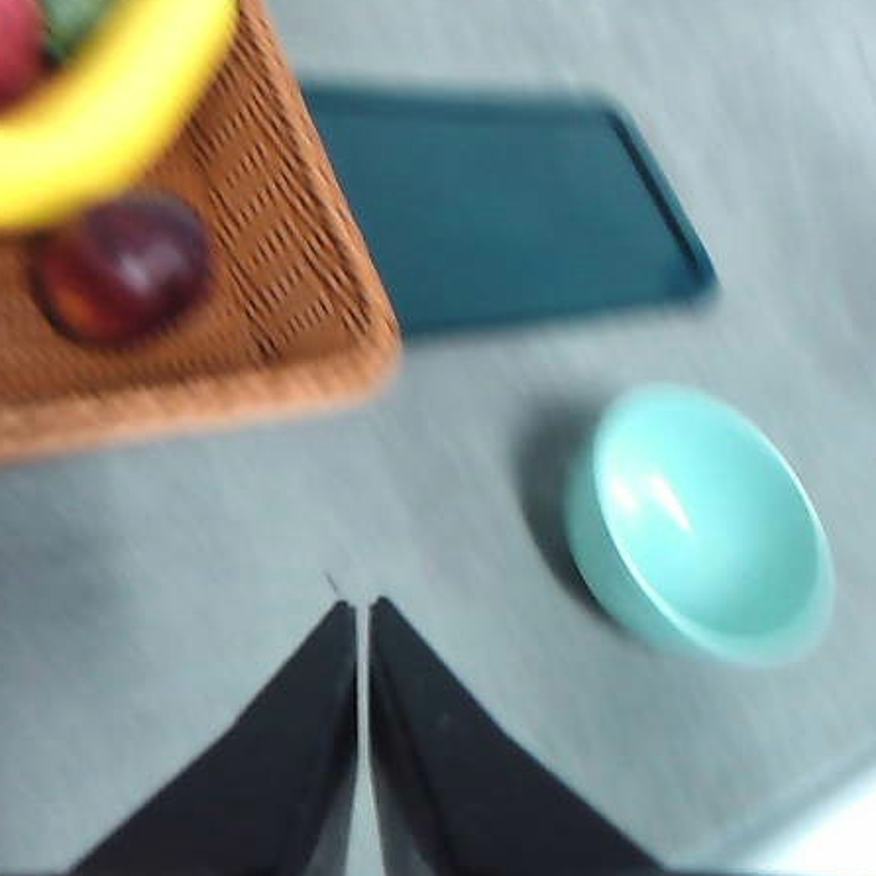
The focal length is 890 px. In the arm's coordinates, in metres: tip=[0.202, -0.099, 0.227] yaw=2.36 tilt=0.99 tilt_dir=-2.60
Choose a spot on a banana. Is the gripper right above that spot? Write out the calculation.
Banana: at (57, 116)
Where the gripper would land: (135, 846)
Gap right in the image ≈ -0.074 m
Gap up in the image ≈ 0.244 m
Image right, in the arm's axes = (cos(yaw), sin(yaw)) = (cos(2.36), sin(2.36)) = (-0.710, 0.704)
Image up, in the arm's axes = (-sin(yaw), cos(yaw)) = (-0.704, -0.710)
Move = gap right × image right + gap up × image up = -0.074 × (-0.710, 0.704) + 0.244 × (-0.704, -0.710) = (-0.119, -0.225) m
New position = tip + move = (0.202, -0.099) + (-0.119, -0.225) = (0.083, -0.324) m
Length of the move = √((-0.119)² + (-0.225)²) = 0.255 m
Lined up (within 0.02 m)? 0.255 ≥ 0.02, so no
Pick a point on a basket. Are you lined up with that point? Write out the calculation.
Basket: at (313, 273)
Where the gripper would land: (135, 846)
Gap right in the image ≈ 0.035 m
Gap up in the image ≈ 0.208 m
Image right, in the arm's axes = (cos(yaw), sin(yaw)) = (cos(2.36), sin(2.36)) = (-0.710, 0.704)
Image up, in the arm's axes = (-sin(yaw), cos(yaw)) = (-0.704, -0.710)
Move = gap right × image right + gap up × image up = 0.035 × (-0.710, 0.704) + 0.208 × (-0.704, -0.710) = (-0.171, -0.123) m
New position = tip + move = (0.202, -0.099) + (-0.171, -0.123) = (0.031, -0.222) m
Length of the move = √((-0.171)² + (-0.123)²) = 0.211 m
Lined up (within 0.02 m)? 0.211 ≥ 0.02, so no
